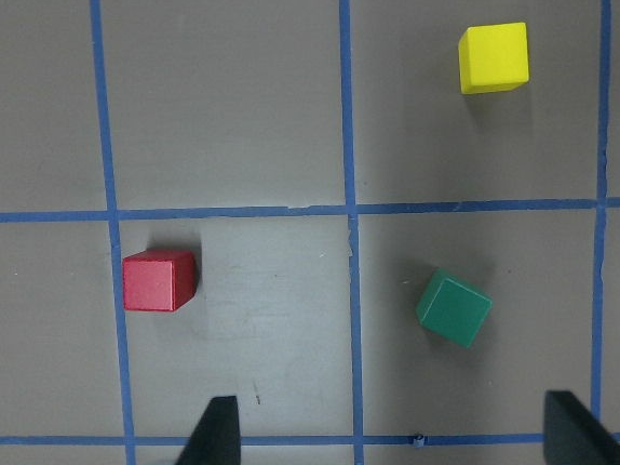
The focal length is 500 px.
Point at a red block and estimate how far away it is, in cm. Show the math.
Location: (159, 277)
Edge pixels: (123, 280), (196, 280)
Apparent span = 196 − 123 = 73 px
Physical span ≈ 6.8 cm
Distance from the camera = focal length × physical span / apparent span = 500 × 6.8 / 73 = 46.6 cm
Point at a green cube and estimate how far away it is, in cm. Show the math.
Location: (452, 309)
Edge pixels: (423, 293), (481, 324)
Apparent span = √((481 − 423)² + (324 − 293)²) = 66 px
Physical span ≈ 6.0 cm
Distance from the camera = focal length × physical span / apparent span = 500 × 6.0 / 66 = 45.5 cm
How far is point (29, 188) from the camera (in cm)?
50.3
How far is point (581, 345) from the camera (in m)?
0.50
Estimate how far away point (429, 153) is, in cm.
48.6
